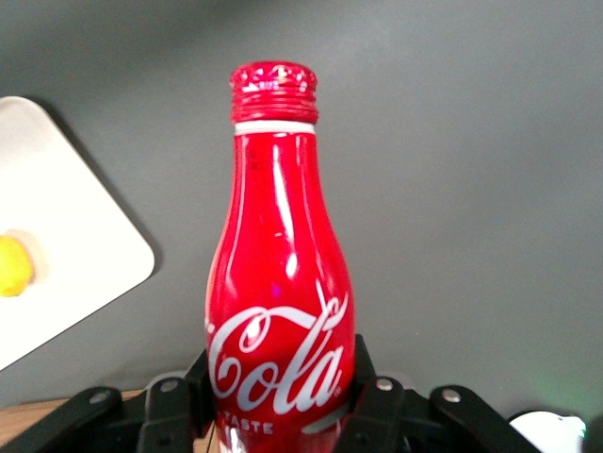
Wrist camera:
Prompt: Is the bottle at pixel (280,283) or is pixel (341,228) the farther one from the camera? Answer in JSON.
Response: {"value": "pixel (341,228)"}

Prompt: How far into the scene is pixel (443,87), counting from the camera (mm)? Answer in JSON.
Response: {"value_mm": 467}

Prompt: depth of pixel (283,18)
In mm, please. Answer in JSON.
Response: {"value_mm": 435}

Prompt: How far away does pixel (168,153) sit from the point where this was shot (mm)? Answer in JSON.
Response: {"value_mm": 460}

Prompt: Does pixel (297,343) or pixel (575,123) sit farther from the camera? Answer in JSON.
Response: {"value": "pixel (575,123)"}

